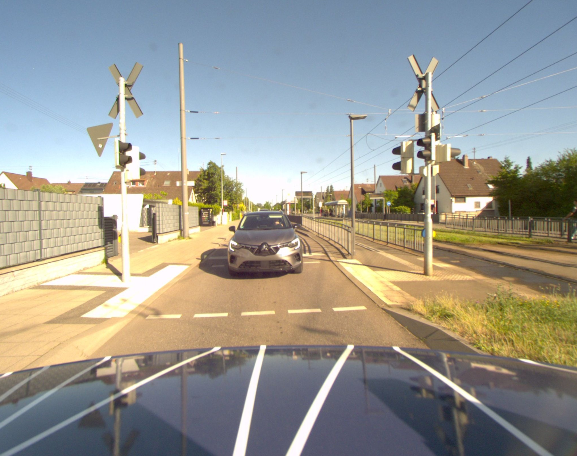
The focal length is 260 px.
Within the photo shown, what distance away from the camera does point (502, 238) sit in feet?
45.0

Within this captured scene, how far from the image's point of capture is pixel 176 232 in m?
14.2

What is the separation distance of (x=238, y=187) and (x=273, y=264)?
3780 centimetres

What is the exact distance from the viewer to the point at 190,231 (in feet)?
54.2

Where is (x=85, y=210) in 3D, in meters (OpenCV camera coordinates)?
(-5.38, -0.45, 6.30)

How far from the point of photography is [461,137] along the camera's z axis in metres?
15.4

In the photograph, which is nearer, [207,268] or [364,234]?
[207,268]

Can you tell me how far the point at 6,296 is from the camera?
4173 mm

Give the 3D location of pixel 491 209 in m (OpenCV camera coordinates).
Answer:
(30.43, -2.99, 42.69)

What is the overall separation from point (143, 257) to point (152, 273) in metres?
2.50

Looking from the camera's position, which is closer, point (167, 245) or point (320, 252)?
point (320, 252)

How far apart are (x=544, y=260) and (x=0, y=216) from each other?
13.6 m

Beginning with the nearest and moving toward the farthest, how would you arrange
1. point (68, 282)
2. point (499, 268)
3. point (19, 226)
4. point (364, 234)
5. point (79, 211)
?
1. point (19, 226)
2. point (68, 282)
3. point (79, 211)
4. point (499, 268)
5. point (364, 234)

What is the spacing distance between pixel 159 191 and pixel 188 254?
101 feet

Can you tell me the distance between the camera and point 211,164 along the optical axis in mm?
40524

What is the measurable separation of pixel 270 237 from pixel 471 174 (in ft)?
160

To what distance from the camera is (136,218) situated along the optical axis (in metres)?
18.2

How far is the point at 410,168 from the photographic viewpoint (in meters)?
6.10

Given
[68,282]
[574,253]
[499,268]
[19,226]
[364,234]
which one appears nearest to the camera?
[19,226]

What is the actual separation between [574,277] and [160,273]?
32.6 feet

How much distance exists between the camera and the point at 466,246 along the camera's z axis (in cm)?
1135

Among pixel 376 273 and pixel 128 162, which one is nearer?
pixel 128 162

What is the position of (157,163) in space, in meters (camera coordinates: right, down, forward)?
(-27.97, -13.75, 51.71)
